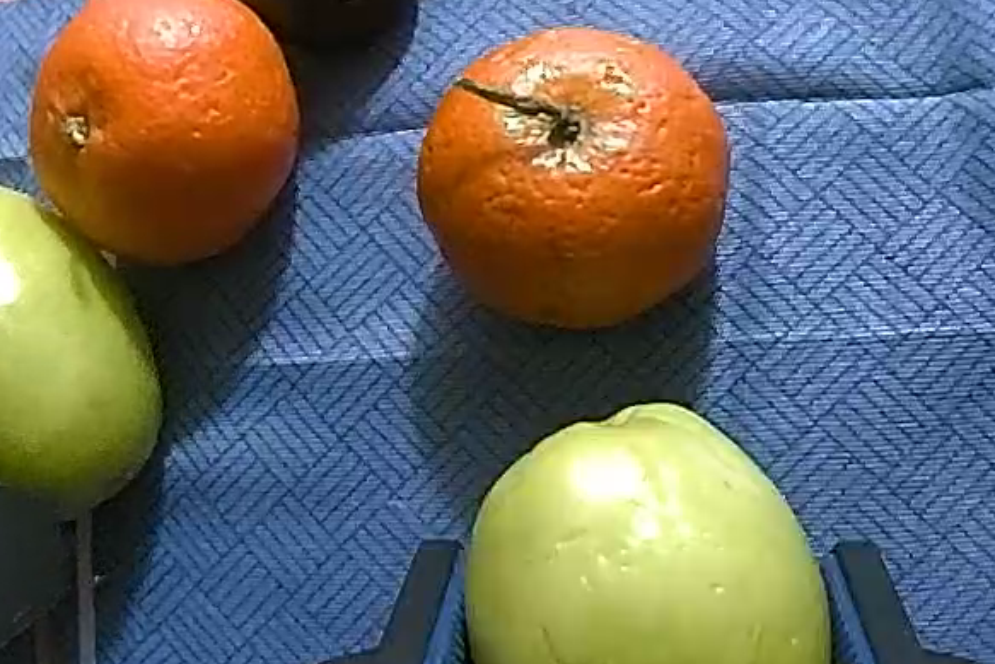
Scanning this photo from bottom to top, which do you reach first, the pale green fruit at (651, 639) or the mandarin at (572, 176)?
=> The pale green fruit.
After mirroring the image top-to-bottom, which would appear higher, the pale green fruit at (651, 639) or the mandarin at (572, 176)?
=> The pale green fruit.
